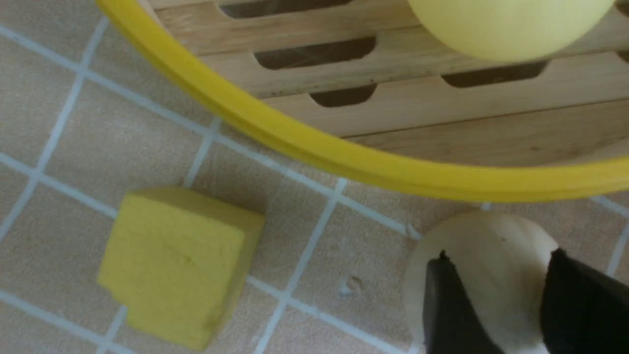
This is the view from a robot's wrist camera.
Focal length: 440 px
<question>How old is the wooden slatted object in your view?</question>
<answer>I can't tell its age from the photo.</answer>
<question>depth of the point @ (482,236)</question>
<answer>Approx. 0.13m.</answer>
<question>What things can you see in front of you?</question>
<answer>I can see a yellow block, a pale rounded object by dark gripper fingers, a curved yellow rim, a slatted wooden surface with another pale yellow rounded object over it, and a tiled surface.</answer>
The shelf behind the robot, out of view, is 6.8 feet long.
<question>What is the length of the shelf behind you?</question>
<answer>The shelf behind me is 6.8 feet long.</answer>
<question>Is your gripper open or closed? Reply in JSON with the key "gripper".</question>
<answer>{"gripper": "open"}</answer>
